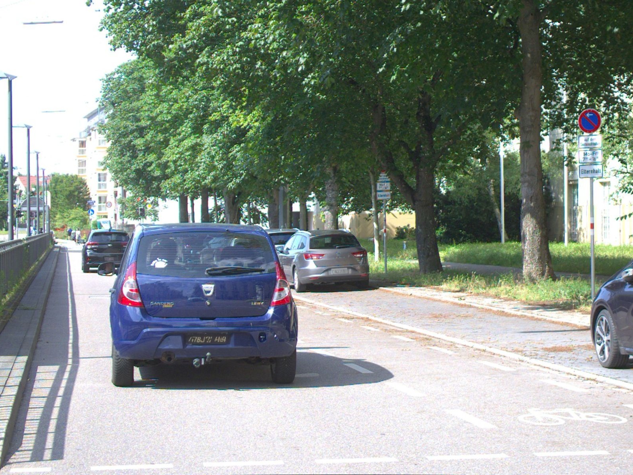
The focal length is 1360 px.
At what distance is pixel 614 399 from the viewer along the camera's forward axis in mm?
11526

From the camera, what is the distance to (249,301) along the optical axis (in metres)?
11.7

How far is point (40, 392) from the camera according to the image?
11928 mm

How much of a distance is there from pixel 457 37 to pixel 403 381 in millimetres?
16208

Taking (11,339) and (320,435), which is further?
(11,339)

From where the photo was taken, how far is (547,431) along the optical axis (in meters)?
9.68

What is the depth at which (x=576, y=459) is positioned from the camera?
858 centimetres

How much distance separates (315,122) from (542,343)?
17.2 metres

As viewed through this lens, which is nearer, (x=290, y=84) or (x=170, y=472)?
(x=170, y=472)

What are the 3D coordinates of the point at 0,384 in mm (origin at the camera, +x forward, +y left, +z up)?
(11571, 2681, -1237)

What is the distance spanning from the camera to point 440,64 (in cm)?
2904

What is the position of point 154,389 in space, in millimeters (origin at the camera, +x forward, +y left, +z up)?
(12252, 1457, -1361)

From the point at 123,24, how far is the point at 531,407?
896 inches

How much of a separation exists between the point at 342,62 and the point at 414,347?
1167cm

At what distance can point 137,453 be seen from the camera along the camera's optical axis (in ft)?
28.8

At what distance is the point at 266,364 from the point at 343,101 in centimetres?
2113

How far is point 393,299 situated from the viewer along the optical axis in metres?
27.4

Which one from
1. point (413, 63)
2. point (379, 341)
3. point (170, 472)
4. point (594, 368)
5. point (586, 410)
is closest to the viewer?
point (170, 472)

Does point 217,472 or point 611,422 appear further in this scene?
point 611,422

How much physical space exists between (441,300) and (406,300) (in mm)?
766

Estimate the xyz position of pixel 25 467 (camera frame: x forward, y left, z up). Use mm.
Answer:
(8296, 1777, -1393)

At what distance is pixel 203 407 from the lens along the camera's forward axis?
11.0 m

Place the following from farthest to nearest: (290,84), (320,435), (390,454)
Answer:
(290,84) > (320,435) > (390,454)
